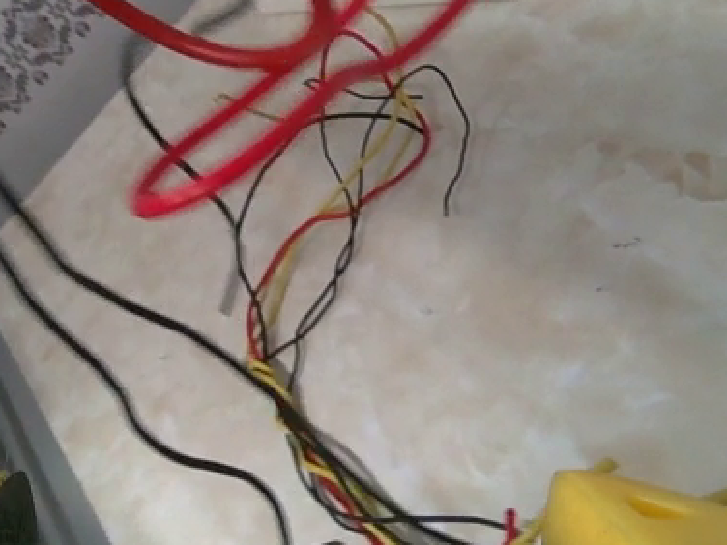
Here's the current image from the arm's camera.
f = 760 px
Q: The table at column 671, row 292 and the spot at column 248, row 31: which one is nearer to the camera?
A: The nearer one is the table at column 671, row 292.
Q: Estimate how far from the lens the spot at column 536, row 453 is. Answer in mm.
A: 274 millimeters or so.
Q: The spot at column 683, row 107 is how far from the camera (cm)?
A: Approximately 31.7 centimeters.
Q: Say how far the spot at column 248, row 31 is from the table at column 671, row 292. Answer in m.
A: roughly 0.399 meters
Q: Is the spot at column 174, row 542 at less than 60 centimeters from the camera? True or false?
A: true
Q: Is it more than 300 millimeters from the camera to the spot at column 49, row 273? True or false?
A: true
